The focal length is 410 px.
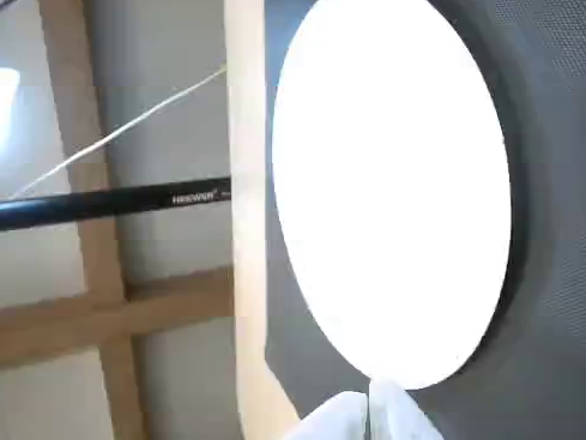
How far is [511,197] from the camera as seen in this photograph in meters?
0.129

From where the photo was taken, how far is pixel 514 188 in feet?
0.420

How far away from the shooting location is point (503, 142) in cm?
12.5

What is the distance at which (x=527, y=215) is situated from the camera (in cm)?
12.5

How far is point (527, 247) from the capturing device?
127 mm

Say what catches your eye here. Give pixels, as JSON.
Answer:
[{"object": "black rod", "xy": [77, 205]}, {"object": "dish", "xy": [387, 179]}]

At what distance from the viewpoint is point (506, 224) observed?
12.8 centimetres

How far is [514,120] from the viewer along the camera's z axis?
0.125m
